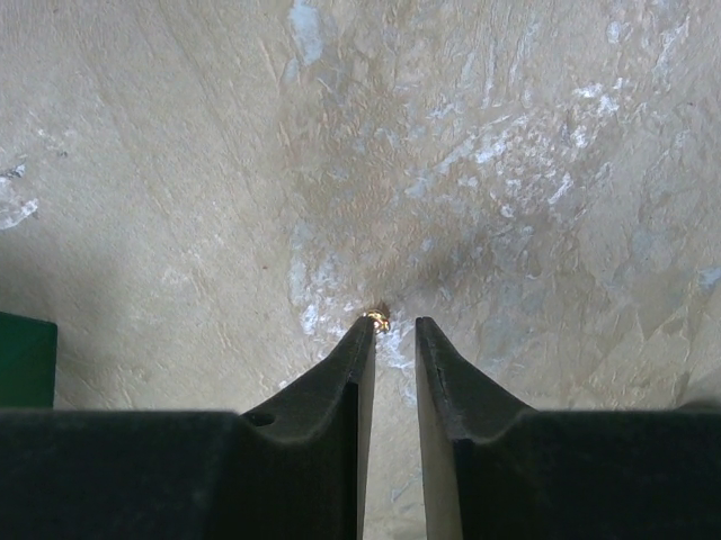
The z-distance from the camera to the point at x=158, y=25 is 13.4 centimeters.
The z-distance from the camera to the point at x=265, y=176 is 14.8 centimeters.
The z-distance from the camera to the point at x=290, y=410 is 7.9 centimeters.
